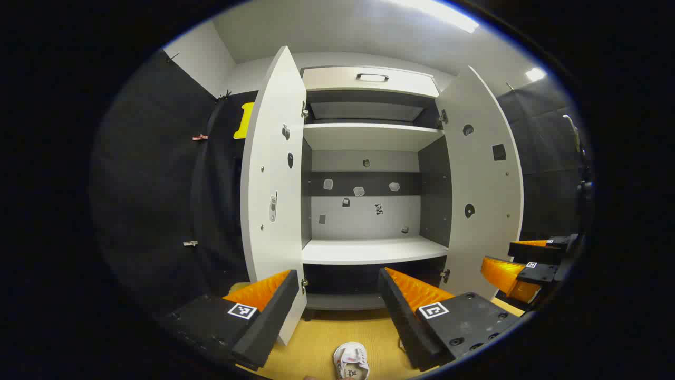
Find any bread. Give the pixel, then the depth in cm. I can't tell, because I don't see any bread.
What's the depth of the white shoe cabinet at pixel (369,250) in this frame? 51.0 cm
